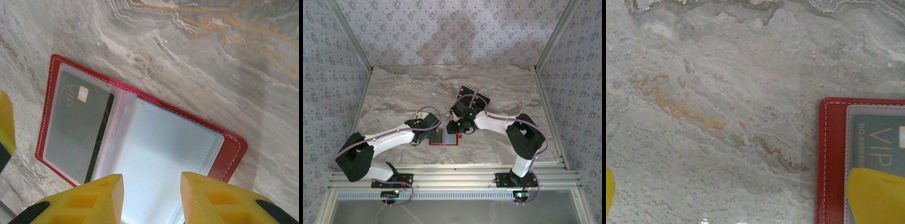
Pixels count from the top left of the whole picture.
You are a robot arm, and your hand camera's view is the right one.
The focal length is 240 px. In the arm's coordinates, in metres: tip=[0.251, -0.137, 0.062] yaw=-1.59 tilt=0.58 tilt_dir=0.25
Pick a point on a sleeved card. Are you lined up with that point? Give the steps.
Sleeved card: at (885, 140)
Going straight down, the gripper lands at: (743, 160)
Error right in the picture ≈ 0.074 m
Error up in the picture ≈ 0.013 m
Picture right, in the arm's axes = (cos(yaw), sin(yaw)) = (cos(-1.59), sin(-1.59)) = (-0.019, -1.000)
Picture up, in the arm's axes = (-sin(yaw), cos(yaw)) = (1.000, -0.019)
Move = error right × picture right + error up × picture up = 0.074 × (-0.019, -1.000) + 0.013 × (1.000, -0.019) = (0.012, -0.074) m
Goal = tip + move = (0.251, -0.137) + (0.012, -0.074) = (0.263, -0.211) m
Distance to move = √(0.012² + (-0.074)²) = 0.075 m
Lined up (within 0.02 m)? 0.075 ≥ 0.02, so no
